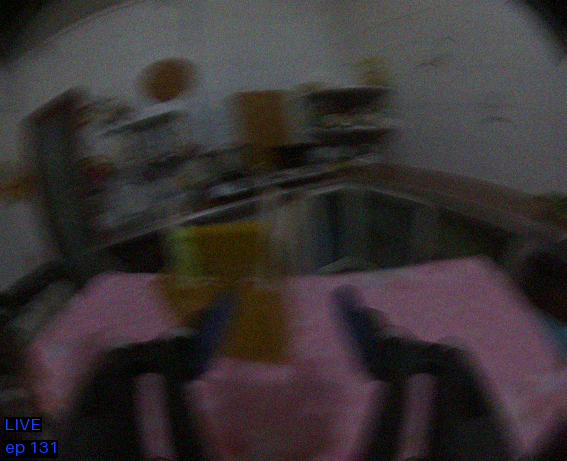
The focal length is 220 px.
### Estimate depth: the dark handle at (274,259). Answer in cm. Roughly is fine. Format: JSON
{"result_cm": 24}

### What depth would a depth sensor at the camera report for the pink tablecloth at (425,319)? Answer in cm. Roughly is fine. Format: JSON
{"result_cm": 26}

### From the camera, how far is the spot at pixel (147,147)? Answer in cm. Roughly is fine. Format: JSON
{"result_cm": 119}

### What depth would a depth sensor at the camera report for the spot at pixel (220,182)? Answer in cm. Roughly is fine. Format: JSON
{"result_cm": 112}

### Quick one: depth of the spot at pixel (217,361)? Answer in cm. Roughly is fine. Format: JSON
{"result_cm": 26}

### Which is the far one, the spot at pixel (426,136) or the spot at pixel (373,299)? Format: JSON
{"result": "spot at pixel (426,136)"}

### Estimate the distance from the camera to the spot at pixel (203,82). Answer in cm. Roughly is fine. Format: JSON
{"result_cm": 122}

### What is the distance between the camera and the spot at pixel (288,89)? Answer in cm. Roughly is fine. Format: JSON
{"result_cm": 151}

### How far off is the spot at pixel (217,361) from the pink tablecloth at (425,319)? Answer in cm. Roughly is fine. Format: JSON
{"result_cm": 31}

